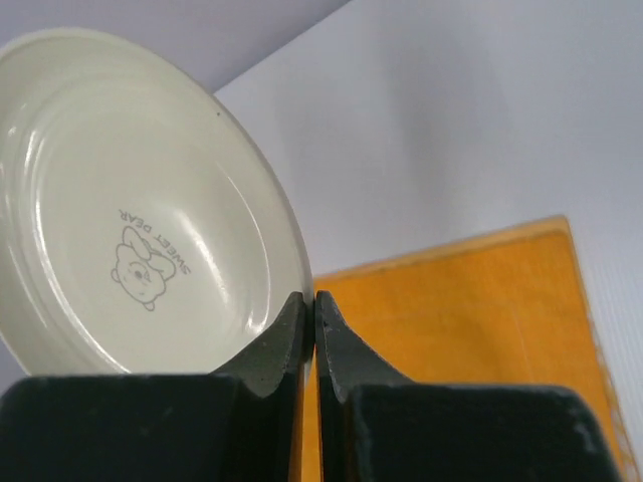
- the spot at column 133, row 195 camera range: 0.17 meters.
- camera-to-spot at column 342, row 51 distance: 0.37 meters.
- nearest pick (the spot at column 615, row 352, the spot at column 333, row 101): The spot at column 615, row 352.
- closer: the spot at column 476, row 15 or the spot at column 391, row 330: The spot at column 476, row 15.
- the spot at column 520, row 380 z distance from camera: 0.31 meters.
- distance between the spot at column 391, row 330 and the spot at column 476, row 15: 0.27 meters.
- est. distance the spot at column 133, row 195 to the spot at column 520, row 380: 0.30 meters.
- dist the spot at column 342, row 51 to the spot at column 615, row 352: 0.33 meters.
